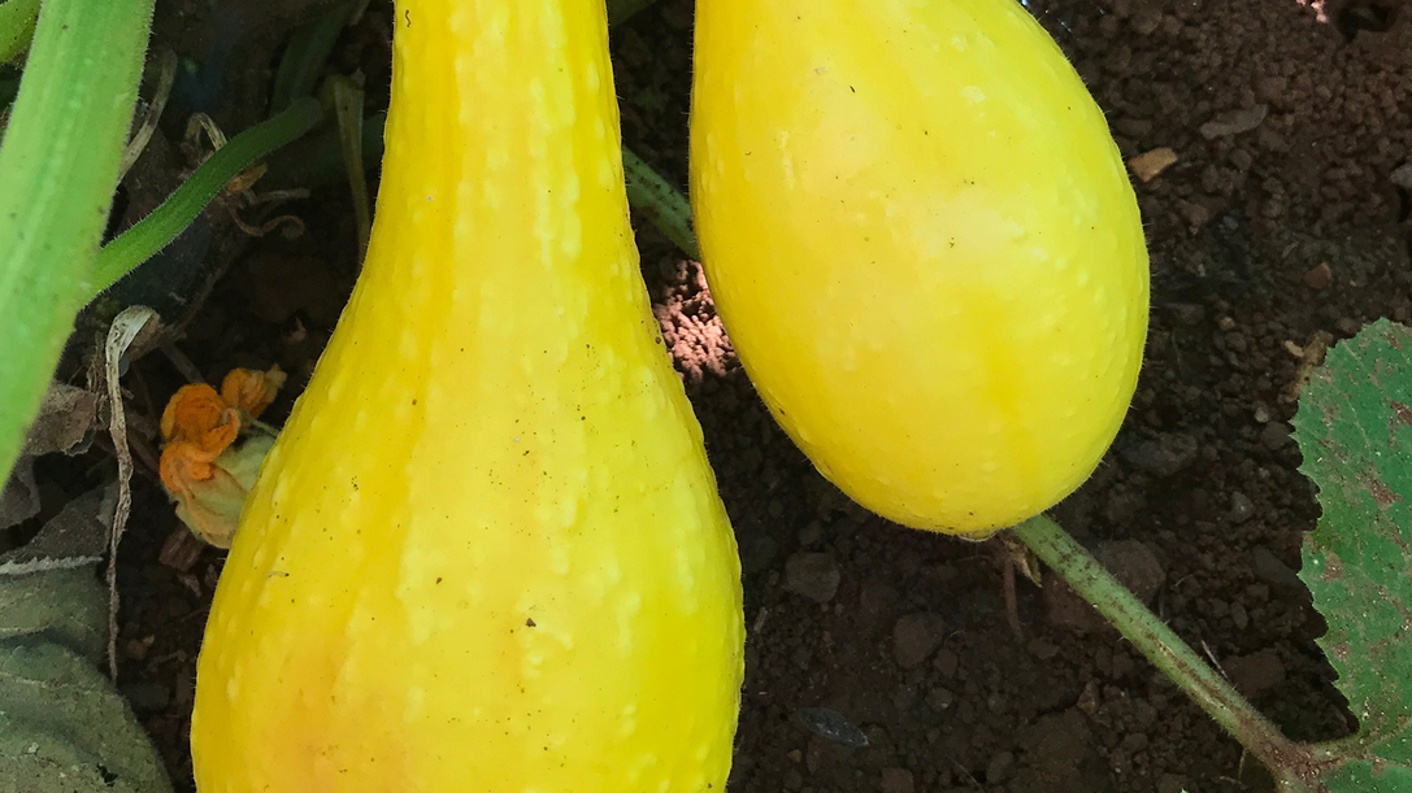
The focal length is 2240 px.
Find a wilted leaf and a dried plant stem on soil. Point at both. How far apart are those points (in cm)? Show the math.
Wilted leaf: at (29, 753), depth ≈ 41.6 cm
Dried plant stem on soil: at (1164, 650), depth ≈ 40.9 cm
Gap across the image ≈ 21.0 cm
Depth gap = 41.6 - 40.9 = 0.7 cm
Distance = √(gap across the image² + depth gap²) = √(21.0² + 0.7²) = 21.0 cm
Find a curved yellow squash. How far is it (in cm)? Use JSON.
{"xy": [473, 513], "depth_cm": 33.7}
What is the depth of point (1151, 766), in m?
0.42
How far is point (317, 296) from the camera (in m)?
0.46
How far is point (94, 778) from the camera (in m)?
0.42
